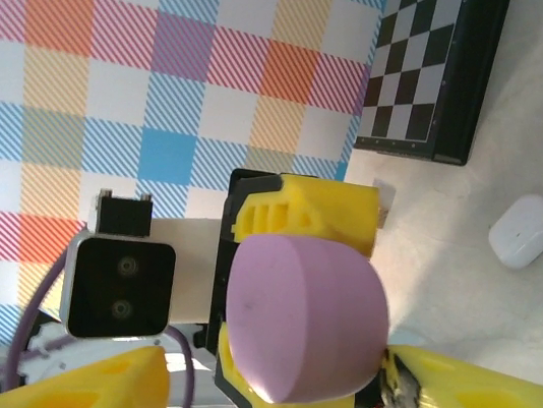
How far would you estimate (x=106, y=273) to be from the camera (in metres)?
0.157

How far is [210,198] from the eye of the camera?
2.325ft

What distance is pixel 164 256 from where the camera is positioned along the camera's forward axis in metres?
0.170

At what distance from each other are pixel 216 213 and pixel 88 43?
0.332 metres

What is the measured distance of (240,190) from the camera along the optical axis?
159 millimetres

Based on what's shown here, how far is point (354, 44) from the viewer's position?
26.79 inches

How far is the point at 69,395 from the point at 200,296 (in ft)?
0.409

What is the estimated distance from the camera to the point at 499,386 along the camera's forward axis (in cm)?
6.8

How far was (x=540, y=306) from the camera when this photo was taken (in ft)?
1.045

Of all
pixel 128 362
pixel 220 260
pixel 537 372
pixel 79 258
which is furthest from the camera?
pixel 537 372

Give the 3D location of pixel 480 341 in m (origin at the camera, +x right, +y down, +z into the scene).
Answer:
(0.195, 0.128, 0.368)

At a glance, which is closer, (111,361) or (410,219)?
(111,361)

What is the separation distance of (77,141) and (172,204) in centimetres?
17.9

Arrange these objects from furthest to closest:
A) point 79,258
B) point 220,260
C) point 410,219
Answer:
point 410,219 > point 220,260 > point 79,258

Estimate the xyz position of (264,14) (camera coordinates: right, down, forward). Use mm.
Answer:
(-10, -297, 634)

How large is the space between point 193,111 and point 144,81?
0.283 feet

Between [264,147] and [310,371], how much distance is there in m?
0.633

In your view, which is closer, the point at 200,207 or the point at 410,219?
the point at 410,219

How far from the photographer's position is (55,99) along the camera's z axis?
0.602 m

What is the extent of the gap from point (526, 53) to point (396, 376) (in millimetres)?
396

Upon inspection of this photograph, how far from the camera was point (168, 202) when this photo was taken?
693mm

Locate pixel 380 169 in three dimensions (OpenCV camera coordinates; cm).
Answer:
(15.7, -4.9, 57.6)
